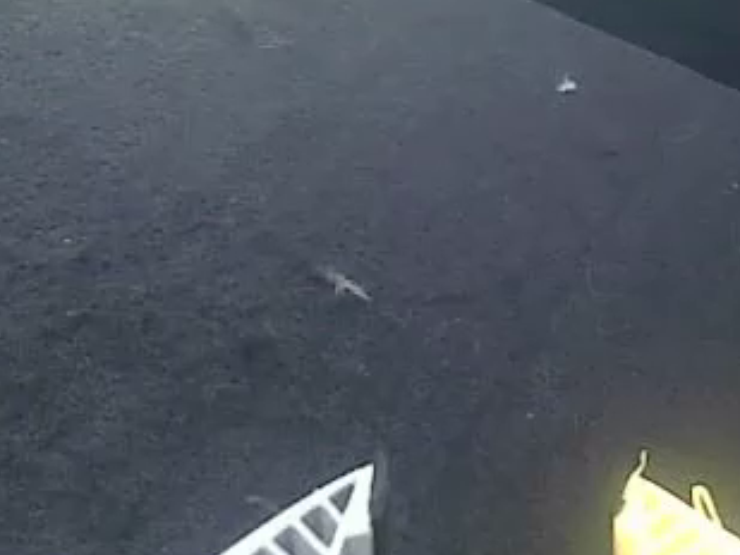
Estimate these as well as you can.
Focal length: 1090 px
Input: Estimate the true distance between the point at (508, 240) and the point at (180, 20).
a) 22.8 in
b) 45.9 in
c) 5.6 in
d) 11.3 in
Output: c
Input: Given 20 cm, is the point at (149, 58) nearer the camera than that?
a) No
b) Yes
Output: a
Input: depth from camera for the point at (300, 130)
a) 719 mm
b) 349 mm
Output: b
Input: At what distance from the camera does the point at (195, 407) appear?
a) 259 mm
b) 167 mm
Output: a
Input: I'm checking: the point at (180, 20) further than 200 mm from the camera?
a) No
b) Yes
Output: b
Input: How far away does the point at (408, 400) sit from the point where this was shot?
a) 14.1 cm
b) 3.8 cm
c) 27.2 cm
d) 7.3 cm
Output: c
